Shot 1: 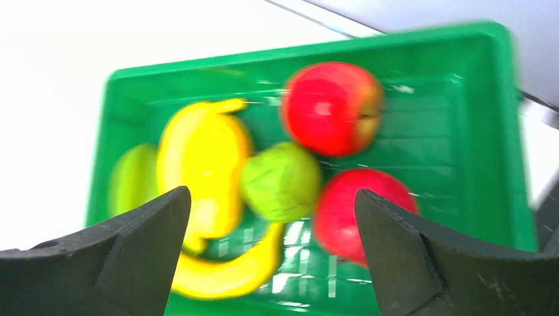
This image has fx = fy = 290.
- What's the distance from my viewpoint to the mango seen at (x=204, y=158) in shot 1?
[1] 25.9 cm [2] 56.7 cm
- 1
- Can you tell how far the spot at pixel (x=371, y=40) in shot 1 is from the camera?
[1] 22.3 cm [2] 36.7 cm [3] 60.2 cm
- 1
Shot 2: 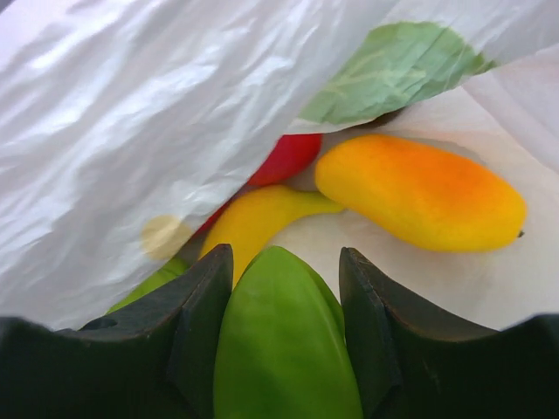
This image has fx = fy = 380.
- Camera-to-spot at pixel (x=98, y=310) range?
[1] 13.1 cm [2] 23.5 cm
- 2
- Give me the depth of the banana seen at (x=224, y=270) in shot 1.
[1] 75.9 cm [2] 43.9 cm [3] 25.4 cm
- 3
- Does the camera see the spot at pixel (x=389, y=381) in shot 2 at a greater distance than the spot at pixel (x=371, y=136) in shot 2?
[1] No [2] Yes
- 1
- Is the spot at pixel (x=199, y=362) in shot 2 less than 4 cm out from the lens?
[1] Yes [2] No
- 2
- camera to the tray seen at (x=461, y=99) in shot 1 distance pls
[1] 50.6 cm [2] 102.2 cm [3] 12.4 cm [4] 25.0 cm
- 4
